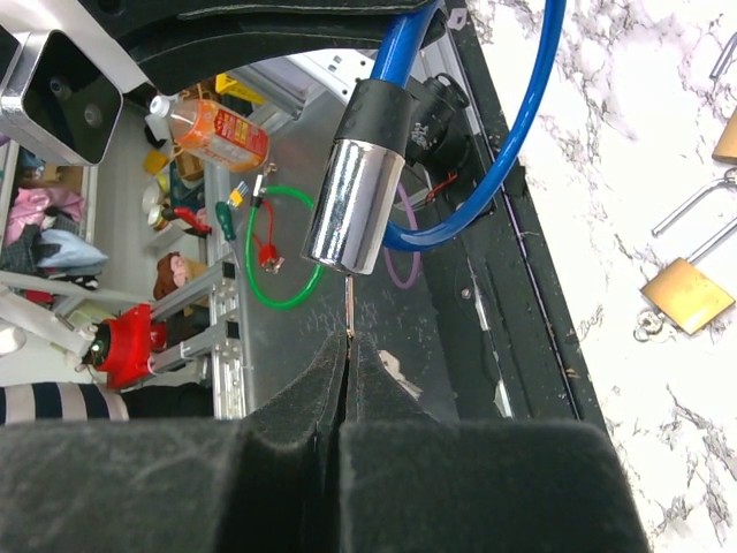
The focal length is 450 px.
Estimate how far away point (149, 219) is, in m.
2.401
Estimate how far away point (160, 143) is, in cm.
267.0
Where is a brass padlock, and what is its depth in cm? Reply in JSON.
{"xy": [682, 290], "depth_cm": 39.6}
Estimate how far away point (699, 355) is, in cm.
39.2
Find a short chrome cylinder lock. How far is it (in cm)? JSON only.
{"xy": [366, 158], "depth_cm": 13.6}
